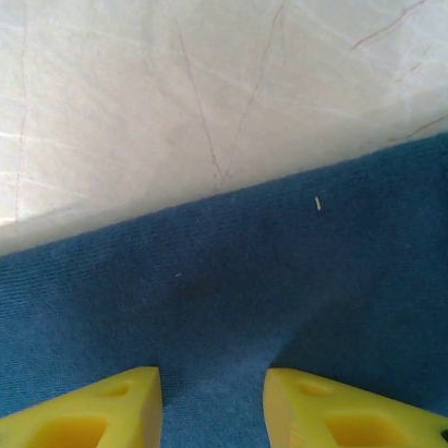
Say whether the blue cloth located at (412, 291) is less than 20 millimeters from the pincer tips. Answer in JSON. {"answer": false}
